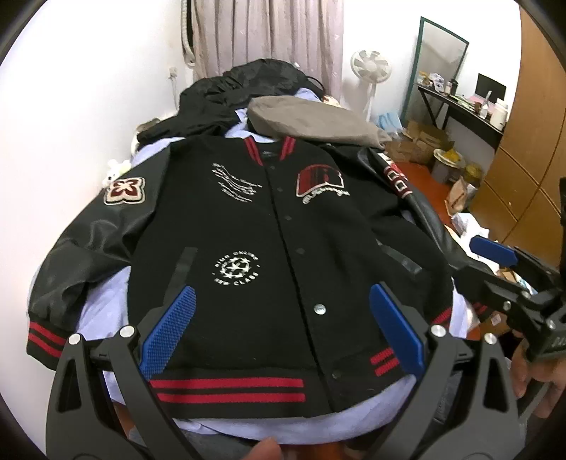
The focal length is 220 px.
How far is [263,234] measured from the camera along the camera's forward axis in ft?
1.142

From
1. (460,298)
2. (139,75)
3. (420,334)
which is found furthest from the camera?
(139,75)

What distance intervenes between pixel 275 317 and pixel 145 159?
44.2 centimetres

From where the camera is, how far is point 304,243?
338mm

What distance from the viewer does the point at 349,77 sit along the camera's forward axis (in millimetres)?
1480

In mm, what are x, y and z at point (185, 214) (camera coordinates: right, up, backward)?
(-159, 23, -333)

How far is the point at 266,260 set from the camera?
0.966ft

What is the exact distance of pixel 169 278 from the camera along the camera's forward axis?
0.823 feet

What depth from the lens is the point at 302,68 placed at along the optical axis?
143.3 cm

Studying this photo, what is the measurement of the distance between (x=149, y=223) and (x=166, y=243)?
0.060 m

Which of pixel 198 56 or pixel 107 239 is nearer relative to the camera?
pixel 107 239

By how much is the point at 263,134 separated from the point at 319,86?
4.242ft

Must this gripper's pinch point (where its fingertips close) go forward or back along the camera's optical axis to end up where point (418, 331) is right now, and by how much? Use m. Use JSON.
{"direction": "back", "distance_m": 0.065}

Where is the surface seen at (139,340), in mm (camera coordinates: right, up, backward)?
(-54, -42, -61)

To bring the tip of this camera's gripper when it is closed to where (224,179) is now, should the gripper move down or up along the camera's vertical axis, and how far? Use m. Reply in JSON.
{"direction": "up", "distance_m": 0.136}

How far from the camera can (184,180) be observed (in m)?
0.382

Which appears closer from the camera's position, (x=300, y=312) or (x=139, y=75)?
(x=300, y=312)

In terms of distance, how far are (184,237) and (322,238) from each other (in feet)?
0.703

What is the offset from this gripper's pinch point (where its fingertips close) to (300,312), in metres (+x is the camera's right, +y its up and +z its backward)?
(0.020, -0.057, -0.094)

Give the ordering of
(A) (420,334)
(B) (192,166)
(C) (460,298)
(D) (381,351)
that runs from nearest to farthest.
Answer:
(A) (420,334), (D) (381,351), (C) (460,298), (B) (192,166)

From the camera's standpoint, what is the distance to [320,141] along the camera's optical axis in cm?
62.6

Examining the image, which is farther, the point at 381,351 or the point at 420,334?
the point at 381,351

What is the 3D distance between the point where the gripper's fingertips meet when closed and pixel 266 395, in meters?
0.119

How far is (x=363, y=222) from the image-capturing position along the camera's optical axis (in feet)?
1.142

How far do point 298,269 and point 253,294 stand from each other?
0.070 meters

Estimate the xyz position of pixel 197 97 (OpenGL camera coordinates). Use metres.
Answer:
(-0.393, 0.614, -0.830)

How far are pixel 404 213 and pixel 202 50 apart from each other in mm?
1837
